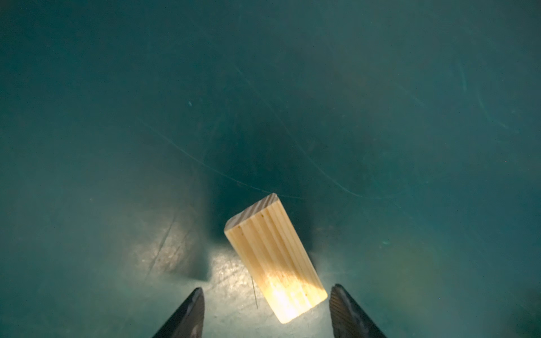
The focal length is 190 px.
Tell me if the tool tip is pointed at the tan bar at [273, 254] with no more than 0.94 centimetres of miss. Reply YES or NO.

NO

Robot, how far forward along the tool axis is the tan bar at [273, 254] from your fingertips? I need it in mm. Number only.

7

